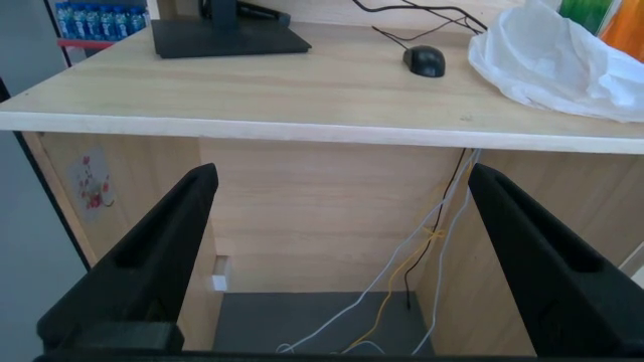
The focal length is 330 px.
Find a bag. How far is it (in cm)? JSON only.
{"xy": [553, 60], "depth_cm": 37.5}
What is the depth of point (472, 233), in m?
0.90
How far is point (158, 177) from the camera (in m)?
0.61
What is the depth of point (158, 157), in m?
0.60
